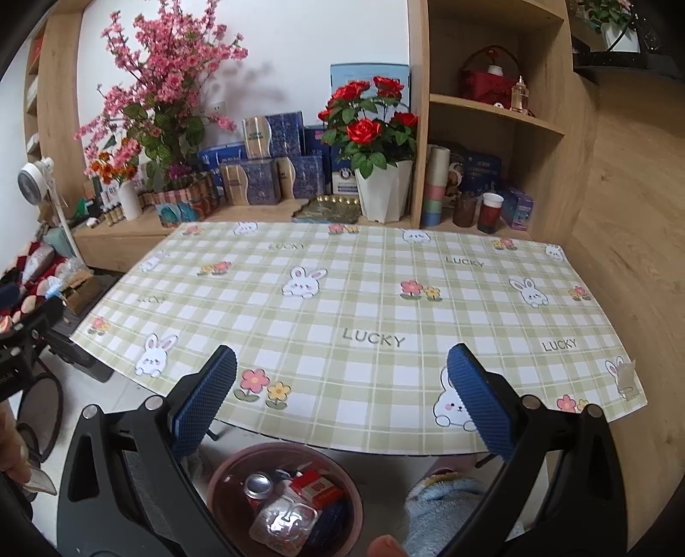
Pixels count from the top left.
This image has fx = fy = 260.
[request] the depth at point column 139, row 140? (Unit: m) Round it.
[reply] 0.65
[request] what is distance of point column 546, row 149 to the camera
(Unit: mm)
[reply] 564
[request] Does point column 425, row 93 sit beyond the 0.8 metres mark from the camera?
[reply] No
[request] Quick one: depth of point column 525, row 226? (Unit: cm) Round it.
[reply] 73
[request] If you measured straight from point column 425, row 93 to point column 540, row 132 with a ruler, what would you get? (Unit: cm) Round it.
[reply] 44
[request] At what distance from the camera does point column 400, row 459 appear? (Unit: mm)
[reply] 636
